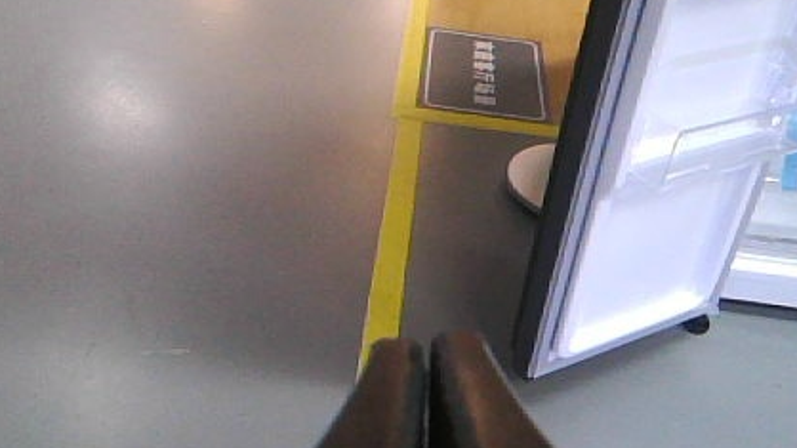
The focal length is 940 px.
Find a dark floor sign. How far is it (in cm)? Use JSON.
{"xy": [477, 73], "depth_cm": 226.1}
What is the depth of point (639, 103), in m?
1.09
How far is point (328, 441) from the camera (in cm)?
9.0
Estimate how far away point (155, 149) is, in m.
1.82
